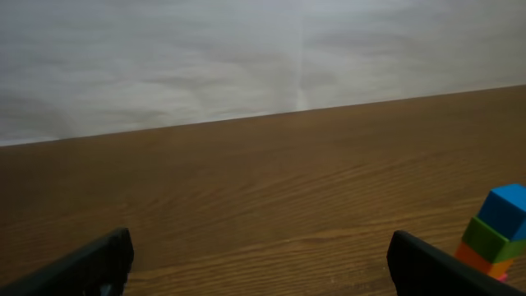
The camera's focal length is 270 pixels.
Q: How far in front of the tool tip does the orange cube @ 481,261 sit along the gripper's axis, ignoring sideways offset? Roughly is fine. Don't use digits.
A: four inches
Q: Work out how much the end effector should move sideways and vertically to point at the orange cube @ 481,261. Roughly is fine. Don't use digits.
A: right: seven inches, down: four inches
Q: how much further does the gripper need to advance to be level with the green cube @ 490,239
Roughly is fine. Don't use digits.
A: four inches
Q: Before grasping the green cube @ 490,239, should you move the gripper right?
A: yes
